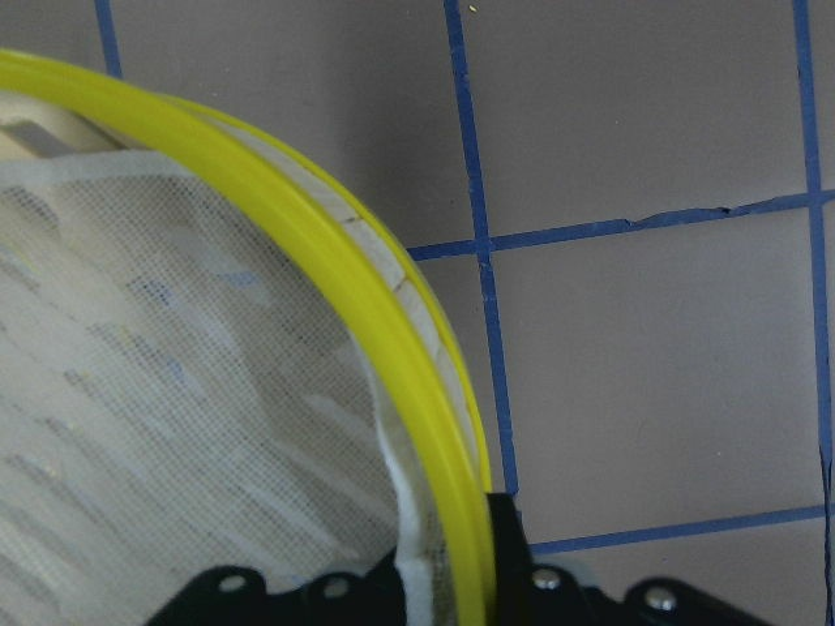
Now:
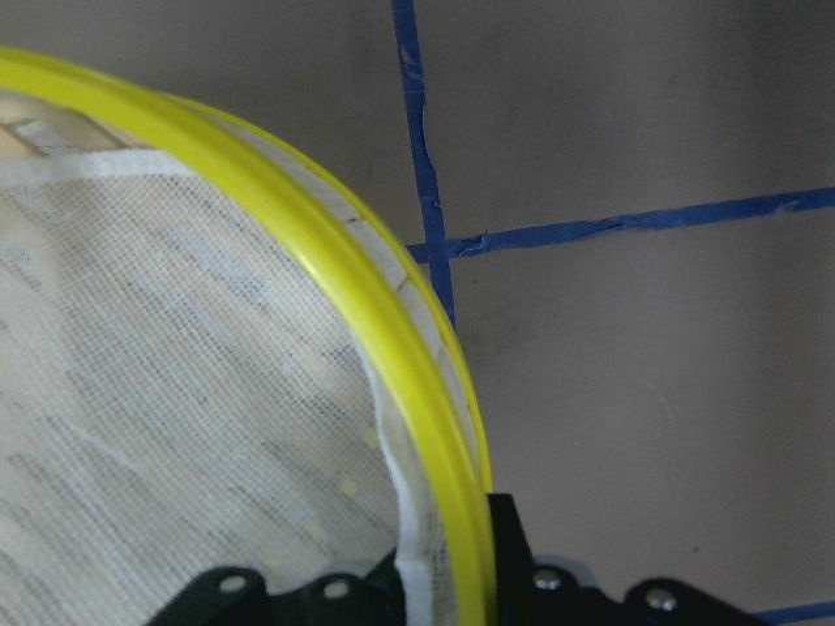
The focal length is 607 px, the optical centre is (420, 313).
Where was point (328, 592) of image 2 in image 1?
on the gripper
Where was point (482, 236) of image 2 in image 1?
hidden
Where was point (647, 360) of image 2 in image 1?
hidden
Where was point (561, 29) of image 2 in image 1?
hidden
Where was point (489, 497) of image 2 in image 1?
on the gripper
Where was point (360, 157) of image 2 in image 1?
hidden
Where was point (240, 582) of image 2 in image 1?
on the gripper
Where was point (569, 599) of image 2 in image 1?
on the gripper
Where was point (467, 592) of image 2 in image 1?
moved
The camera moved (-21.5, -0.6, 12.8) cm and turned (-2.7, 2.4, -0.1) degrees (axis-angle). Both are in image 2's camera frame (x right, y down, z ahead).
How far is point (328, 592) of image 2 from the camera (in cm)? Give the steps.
Match in image 1: it moves with the camera, so can't triangulate
Estimated depth ≈ 10.9 cm
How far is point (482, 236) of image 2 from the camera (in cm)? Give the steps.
Match in image 1: hidden, so can't triangulate
Estimated depth ≈ 30.0 cm
